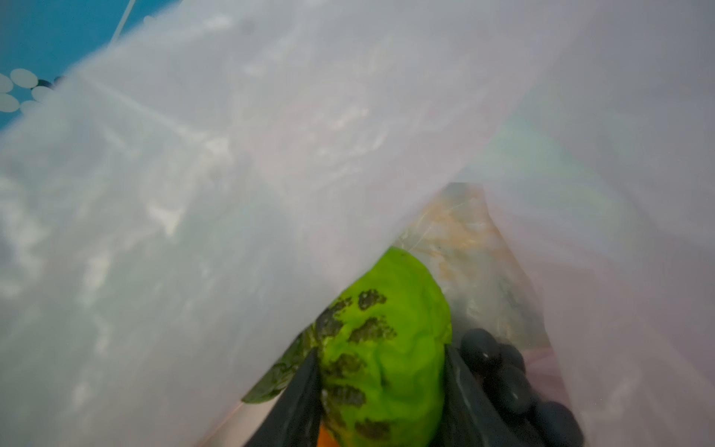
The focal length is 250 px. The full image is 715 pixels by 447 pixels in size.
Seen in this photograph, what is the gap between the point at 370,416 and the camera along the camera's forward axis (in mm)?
68

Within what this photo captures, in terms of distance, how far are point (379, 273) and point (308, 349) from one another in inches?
1.28

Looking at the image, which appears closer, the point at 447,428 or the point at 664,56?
the point at 447,428

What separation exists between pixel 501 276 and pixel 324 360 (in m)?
0.119

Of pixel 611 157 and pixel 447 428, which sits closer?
pixel 447 428

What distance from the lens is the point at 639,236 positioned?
0.141 metres

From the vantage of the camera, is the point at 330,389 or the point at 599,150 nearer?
the point at 330,389

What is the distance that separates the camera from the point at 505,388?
0.102 metres

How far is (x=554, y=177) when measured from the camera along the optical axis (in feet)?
0.517

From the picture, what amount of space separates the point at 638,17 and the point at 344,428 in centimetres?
28.9

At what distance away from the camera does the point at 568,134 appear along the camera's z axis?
16.2 cm

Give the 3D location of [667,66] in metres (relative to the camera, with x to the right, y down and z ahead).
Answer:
(0.193, -0.093, 0.162)

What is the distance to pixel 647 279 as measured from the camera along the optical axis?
0.136m

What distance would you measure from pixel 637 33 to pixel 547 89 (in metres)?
0.072

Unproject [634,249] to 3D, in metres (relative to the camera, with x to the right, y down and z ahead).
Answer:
(0.148, 0.016, 0.140)

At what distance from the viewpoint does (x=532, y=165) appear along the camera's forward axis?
16.2 centimetres

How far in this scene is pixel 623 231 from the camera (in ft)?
0.470

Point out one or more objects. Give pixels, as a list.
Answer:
- orange (329, 437)
